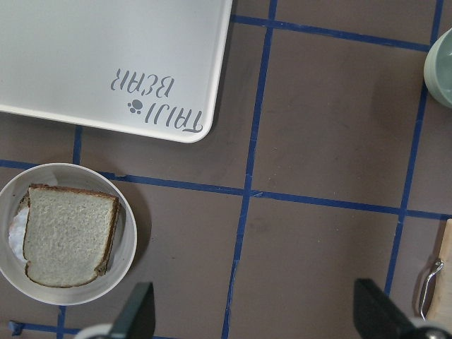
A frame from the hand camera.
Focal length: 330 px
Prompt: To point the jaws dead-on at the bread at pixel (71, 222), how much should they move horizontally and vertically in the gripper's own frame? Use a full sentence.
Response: It's 22.0 centimeters left and 3.8 centimeters down in the gripper's frame.

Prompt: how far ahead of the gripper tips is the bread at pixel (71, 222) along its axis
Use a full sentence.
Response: The bread at pixel (71, 222) lies ahead of the gripper tips, along the gripper axis, by 27.3 centimeters.

